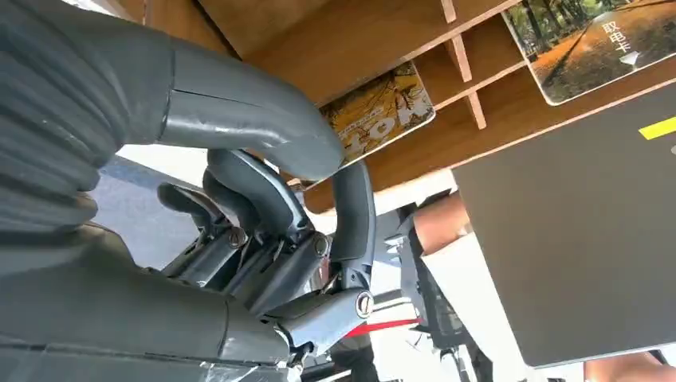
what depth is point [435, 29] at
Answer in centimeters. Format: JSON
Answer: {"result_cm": 13}
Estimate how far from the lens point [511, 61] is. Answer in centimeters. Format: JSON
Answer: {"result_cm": 14}
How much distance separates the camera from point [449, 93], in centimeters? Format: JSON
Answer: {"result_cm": 14}
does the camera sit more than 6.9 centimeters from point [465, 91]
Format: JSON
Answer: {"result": true}
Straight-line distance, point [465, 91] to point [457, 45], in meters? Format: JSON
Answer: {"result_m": 0.02}
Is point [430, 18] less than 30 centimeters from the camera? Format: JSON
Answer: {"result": true}
